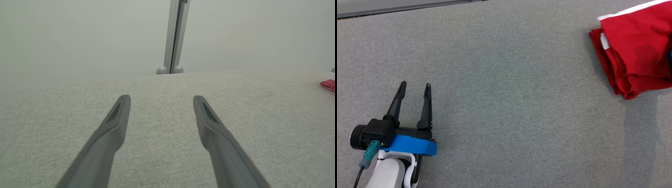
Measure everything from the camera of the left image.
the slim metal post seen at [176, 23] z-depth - 58 centimeters.
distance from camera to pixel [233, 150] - 7 centimeters.
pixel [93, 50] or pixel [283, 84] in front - Pixel [283, 84].
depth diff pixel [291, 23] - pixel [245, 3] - 10 centimeters.
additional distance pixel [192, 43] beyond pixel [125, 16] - 12 centimeters.
